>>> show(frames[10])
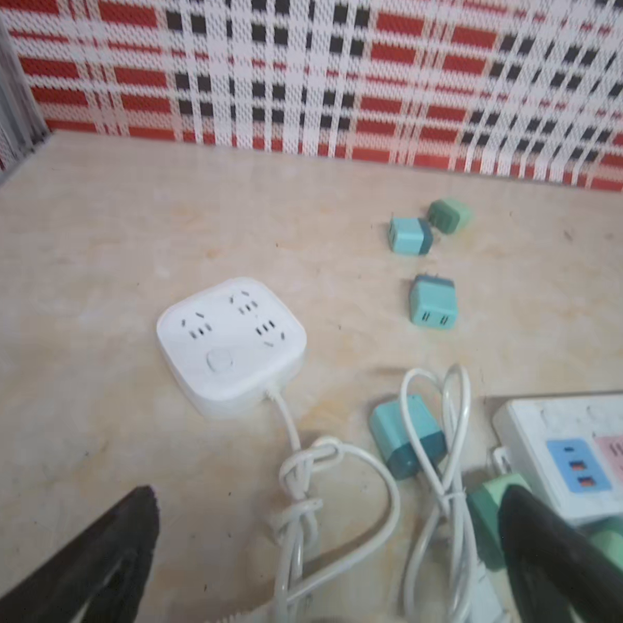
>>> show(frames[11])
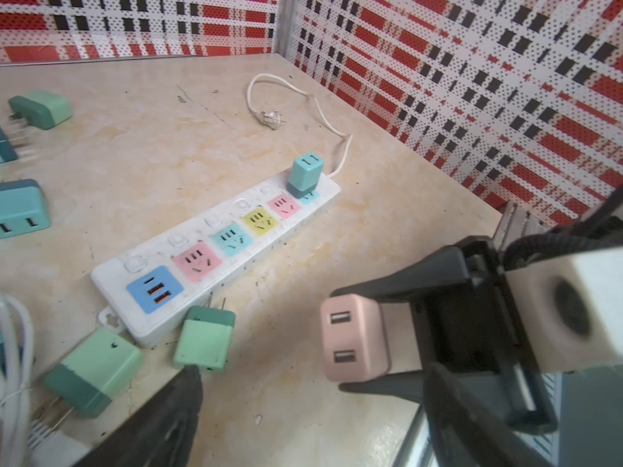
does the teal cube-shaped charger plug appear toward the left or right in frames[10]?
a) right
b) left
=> a
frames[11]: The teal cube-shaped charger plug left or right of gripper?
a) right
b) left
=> b
